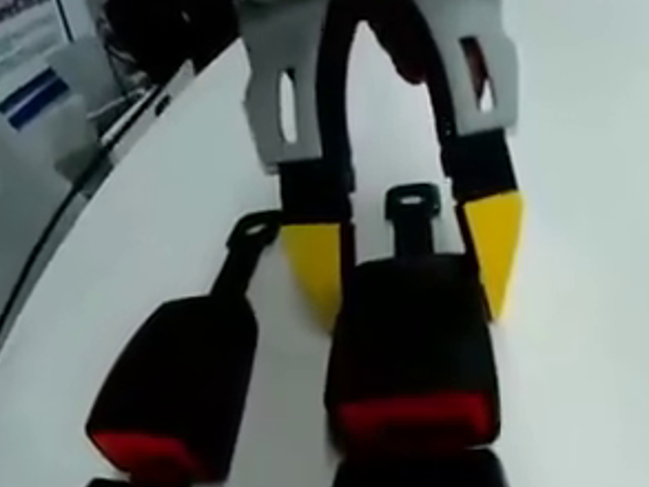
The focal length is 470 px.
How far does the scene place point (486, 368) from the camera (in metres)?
0.120

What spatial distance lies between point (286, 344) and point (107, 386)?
7.5 centimetres

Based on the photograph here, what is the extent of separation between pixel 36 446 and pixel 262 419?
0.127 metres

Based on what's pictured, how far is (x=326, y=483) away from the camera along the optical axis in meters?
0.135

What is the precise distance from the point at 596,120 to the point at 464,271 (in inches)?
8.18

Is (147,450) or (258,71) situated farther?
(258,71)

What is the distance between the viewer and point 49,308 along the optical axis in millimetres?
268

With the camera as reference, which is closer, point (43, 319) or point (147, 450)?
point (147, 450)

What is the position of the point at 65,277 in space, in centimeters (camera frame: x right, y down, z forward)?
(-18.4, 1.6, 29.1)

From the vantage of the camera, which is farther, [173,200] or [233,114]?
[233,114]

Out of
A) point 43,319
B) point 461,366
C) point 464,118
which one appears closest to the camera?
point 461,366

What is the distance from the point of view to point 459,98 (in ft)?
0.478

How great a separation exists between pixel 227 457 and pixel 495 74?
159 millimetres

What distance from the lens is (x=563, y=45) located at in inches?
16.67

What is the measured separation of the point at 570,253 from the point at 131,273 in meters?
0.239

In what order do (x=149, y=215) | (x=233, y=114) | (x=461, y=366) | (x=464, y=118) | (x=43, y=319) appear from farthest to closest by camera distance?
1. (x=233, y=114)
2. (x=149, y=215)
3. (x=43, y=319)
4. (x=464, y=118)
5. (x=461, y=366)

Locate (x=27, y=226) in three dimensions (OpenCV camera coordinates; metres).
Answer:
(-0.243, -0.024, 0.323)

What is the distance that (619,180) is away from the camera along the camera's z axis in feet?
0.716

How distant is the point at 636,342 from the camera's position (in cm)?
14.0

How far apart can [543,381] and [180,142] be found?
1.237 ft

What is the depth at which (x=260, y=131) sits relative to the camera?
164mm

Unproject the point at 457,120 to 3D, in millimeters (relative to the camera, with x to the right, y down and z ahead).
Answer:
(43, -42, 147)

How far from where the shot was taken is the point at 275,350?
0.609 feet
